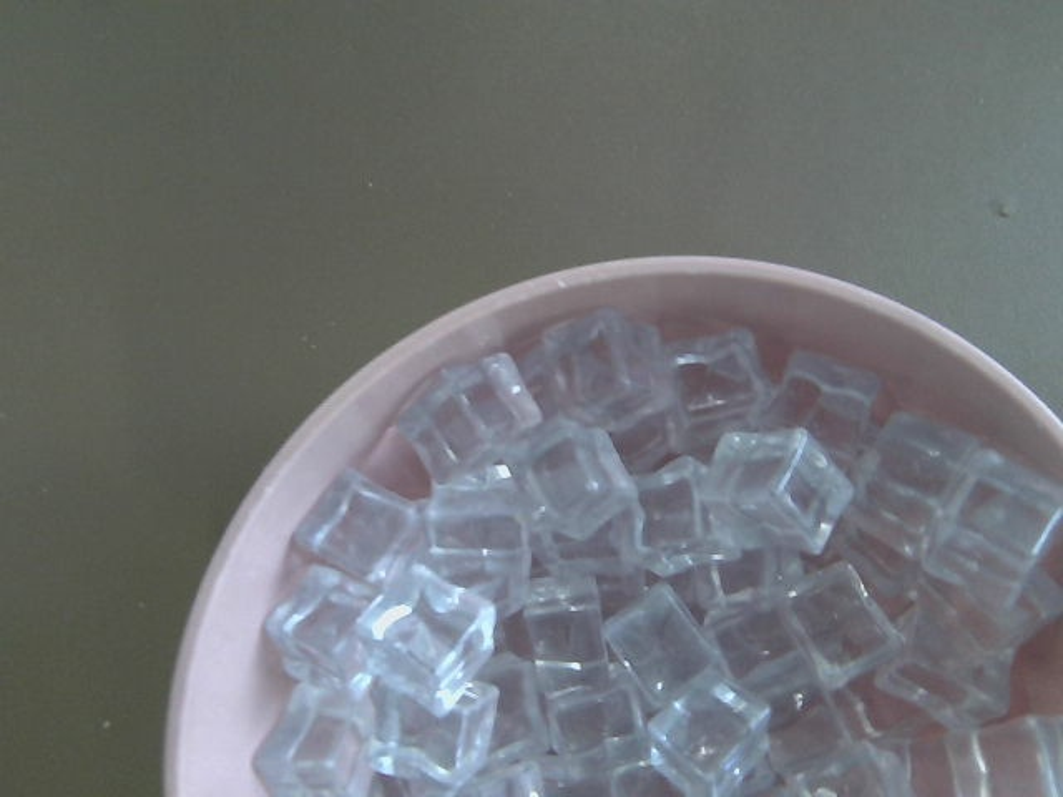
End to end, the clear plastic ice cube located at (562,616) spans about 2.8 centimetres.
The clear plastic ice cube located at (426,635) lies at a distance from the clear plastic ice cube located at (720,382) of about 9.2 centimetres.
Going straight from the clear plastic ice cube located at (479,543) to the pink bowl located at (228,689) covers 6.4 centimetres.
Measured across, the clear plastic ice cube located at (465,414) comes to 3.0 centimetres.
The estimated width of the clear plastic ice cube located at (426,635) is 3.1 centimetres.
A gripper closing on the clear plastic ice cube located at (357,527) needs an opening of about 2.6 centimetres.
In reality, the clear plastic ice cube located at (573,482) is 2.4 centimetres wide.
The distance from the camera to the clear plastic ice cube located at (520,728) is 19.5 centimetres.
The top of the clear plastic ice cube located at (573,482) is 6.5 centimetres above the table.
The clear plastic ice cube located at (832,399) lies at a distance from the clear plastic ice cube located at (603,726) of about 9.9 centimetres.
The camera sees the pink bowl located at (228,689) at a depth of 16.8 centimetres.
